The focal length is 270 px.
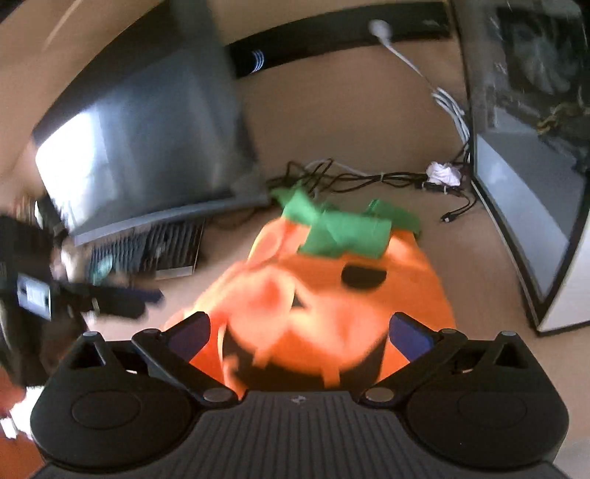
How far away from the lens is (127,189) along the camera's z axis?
0.497 m

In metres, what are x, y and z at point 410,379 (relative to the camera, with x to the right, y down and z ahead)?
(0.029, 0.034, 0.061)

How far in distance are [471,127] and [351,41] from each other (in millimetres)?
278

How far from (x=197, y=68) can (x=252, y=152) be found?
0.167 m

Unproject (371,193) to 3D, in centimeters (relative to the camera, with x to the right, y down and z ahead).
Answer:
(14.2, -10.5, 51.6)

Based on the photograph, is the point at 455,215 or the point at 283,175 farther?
the point at 283,175

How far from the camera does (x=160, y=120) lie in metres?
0.393

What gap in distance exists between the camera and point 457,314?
0.269 metres

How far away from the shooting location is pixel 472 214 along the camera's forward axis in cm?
38.7

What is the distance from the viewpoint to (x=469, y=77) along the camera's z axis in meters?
0.331

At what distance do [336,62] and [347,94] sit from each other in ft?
0.233

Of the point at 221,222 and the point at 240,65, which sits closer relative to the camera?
the point at 240,65

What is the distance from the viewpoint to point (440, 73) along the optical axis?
0.392 metres

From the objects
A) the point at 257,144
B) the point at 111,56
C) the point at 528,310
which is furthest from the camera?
the point at 257,144

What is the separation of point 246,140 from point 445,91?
1.264ft

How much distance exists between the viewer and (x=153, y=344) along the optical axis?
0.076 metres

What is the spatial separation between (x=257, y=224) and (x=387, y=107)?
35.8 cm

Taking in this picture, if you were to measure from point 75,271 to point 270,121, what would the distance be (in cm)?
67.9

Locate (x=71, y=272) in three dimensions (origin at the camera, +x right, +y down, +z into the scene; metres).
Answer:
(-0.674, 0.073, 0.598)

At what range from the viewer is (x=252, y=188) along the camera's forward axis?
0.443 m

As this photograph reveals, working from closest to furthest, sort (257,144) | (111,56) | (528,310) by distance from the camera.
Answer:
(528,310) → (111,56) → (257,144)

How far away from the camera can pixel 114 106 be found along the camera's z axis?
1.264 feet
